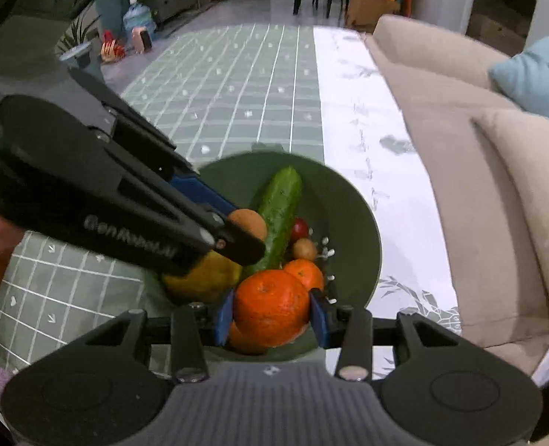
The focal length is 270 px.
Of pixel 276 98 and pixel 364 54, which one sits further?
pixel 364 54

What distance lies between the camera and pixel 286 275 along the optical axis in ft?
0.42

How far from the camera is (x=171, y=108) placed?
1.551ft

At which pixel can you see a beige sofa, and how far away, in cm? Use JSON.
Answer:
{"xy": [443, 134], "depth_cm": 41.7}

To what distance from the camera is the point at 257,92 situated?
49.1cm

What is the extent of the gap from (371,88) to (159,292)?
21.23 inches

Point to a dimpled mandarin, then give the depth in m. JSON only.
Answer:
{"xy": [271, 306], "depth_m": 0.113}

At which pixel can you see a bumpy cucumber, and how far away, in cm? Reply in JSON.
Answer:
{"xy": [280, 215], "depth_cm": 25.2}

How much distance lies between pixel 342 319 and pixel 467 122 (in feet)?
1.82

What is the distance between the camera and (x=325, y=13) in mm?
2401

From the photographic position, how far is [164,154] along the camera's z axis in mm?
141

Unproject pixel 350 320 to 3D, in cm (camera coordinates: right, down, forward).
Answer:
(2.5, 3.2, 8.5)

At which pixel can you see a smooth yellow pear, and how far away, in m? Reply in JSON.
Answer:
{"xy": [206, 282], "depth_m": 0.201}

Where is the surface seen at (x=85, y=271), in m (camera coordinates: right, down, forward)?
(-0.233, 0.058, 0.283)

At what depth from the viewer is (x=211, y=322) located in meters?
0.09

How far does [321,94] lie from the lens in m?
0.48

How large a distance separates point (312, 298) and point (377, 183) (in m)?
0.27

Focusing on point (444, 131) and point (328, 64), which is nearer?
point (444, 131)

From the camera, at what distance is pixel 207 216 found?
11.3 centimetres

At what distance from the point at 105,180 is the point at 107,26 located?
9.448 ft

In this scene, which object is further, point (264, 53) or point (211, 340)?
point (264, 53)
